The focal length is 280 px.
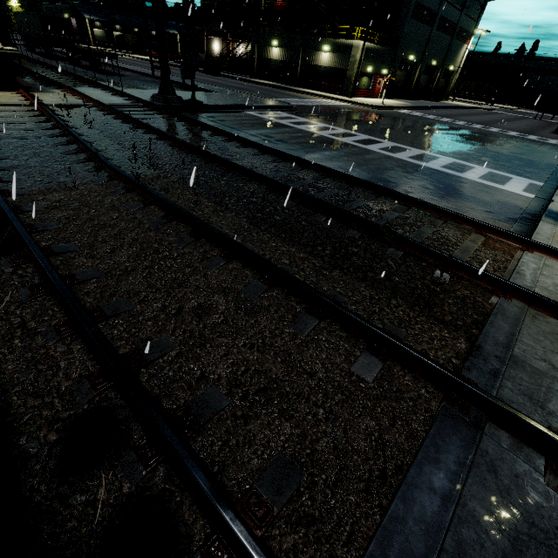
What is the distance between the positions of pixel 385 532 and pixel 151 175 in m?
7.41

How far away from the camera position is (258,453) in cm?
211

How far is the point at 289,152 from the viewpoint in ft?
33.4

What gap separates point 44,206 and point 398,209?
695 cm

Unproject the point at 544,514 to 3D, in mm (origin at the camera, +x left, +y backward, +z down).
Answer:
(-1862, -1957, 1654)

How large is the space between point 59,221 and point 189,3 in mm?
14004

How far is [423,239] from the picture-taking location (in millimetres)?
5320

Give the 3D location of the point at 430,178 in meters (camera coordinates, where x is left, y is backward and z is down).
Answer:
(-5.16, -9.52, -3.44)

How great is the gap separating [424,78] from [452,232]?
1972 inches

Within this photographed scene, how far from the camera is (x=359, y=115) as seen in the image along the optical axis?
69.9 feet

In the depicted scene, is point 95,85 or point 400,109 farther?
point 400,109

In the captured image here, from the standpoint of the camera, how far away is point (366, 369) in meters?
2.79

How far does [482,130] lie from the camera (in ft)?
74.5

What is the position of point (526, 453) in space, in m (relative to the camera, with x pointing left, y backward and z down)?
(-2.02, -2.28, 1.43)

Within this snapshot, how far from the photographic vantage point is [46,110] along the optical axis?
927 cm

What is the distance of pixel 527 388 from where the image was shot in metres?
2.79

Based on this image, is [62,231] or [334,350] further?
[62,231]

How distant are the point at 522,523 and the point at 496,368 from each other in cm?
139

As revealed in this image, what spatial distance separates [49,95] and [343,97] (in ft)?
90.9

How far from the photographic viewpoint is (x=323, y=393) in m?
2.56

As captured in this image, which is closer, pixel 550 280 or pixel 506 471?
pixel 506 471

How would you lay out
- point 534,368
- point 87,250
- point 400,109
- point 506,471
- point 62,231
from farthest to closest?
point 400,109 > point 62,231 > point 87,250 > point 534,368 > point 506,471

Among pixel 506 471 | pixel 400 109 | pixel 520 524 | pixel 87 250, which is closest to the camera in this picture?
pixel 520 524
